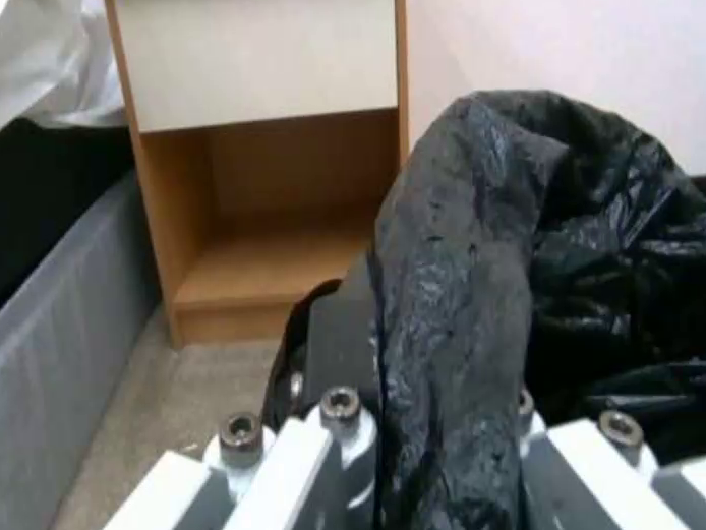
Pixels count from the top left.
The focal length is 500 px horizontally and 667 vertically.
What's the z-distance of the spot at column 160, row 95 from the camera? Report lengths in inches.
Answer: 27.5
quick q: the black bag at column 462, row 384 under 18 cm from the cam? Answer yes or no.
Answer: yes
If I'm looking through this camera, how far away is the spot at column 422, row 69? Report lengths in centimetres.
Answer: 100.3
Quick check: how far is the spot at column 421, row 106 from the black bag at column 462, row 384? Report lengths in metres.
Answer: 0.971
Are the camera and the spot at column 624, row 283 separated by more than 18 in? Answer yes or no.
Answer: no
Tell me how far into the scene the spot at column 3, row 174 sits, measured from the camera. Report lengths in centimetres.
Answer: 58.8
